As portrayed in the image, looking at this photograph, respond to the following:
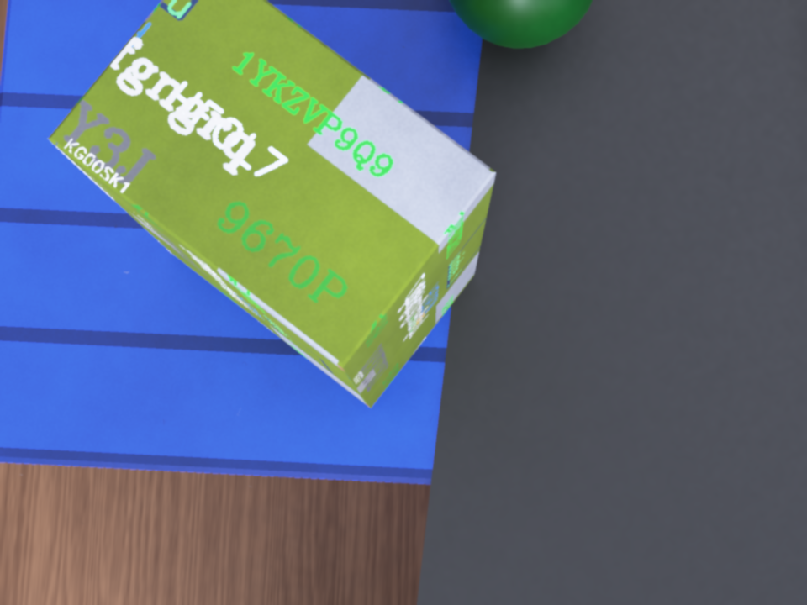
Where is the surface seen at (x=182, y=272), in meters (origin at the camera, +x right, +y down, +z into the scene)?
(-0.083, -0.011, 0.519)

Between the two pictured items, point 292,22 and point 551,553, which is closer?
point 292,22

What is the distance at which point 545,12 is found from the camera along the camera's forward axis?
48.3 centimetres

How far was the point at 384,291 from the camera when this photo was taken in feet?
1.126

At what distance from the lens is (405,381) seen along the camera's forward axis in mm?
513

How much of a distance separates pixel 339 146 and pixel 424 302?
0.080 metres

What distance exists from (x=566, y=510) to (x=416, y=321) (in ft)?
0.373

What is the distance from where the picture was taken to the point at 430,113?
20.71 inches

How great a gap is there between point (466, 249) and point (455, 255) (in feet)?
0.054

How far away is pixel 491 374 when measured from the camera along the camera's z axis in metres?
0.511

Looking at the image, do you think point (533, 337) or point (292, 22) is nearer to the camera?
point (292, 22)

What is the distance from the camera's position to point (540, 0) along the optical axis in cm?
48.0

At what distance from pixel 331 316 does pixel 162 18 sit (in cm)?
8.8

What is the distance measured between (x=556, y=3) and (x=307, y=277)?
186 mm

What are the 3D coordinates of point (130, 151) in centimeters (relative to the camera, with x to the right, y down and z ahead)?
(-6.9, -3.8, 34.9)

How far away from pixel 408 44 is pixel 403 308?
0.187 metres

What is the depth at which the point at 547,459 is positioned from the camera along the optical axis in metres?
0.507

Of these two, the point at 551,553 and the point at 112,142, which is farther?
the point at 551,553

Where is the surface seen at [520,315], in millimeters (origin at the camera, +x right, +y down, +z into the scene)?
(43, 5, 514)

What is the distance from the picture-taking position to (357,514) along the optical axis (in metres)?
1.353

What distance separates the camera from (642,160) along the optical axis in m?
0.521
